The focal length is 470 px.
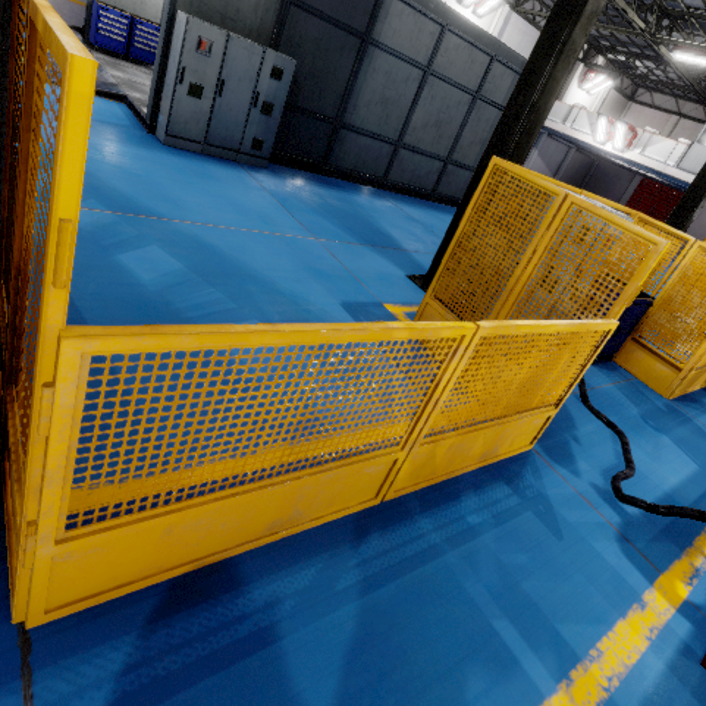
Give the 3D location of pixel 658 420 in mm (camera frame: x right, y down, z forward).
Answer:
(4191, 905, 6305)

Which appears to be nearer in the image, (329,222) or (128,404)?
(128,404)

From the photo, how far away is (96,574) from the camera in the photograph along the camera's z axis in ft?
7.28

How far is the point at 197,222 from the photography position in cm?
622

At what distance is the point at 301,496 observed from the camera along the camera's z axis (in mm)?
2782

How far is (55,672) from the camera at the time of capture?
2.08 m

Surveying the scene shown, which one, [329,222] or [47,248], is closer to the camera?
[47,248]

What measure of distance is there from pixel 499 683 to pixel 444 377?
64.7 inches

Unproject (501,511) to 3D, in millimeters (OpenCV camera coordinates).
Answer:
(1171, 1223, 3747)

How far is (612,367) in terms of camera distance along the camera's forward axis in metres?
7.39

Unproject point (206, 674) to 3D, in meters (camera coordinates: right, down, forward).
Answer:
(-0.63, 1.39, 2.25)

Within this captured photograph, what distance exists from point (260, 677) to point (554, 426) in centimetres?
393

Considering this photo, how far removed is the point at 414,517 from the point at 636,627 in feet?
5.46

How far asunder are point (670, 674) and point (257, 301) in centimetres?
446

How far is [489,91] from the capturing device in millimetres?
12376

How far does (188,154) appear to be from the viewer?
28.2ft

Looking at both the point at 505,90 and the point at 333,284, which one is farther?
the point at 505,90

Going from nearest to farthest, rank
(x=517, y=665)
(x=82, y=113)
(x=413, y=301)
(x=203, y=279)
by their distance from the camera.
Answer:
(x=82, y=113), (x=517, y=665), (x=203, y=279), (x=413, y=301)

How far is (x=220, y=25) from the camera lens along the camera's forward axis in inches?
327

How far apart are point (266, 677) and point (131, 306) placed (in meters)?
3.10

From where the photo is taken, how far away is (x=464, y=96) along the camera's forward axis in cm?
1204

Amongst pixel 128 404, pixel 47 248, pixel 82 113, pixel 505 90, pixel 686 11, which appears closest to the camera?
pixel 82 113

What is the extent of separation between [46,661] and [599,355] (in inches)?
286
